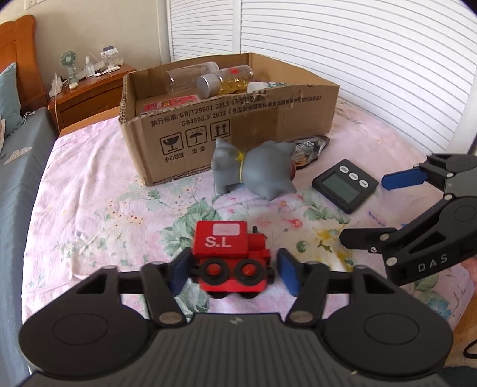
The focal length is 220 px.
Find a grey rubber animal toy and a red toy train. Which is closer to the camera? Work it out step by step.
Grey rubber animal toy: at (265, 170), depth ≈ 17.9 cm
Red toy train: at (231, 258), depth ≈ 13.2 cm
Comparison: 13.2 < 17.9
Answer: red toy train
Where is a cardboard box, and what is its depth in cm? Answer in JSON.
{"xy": [169, 144], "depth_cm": 19.0}
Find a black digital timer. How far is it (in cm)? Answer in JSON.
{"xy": [345, 183], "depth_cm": 20.9}
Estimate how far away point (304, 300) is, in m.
0.069
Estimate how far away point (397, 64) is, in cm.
32.2
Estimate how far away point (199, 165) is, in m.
0.223
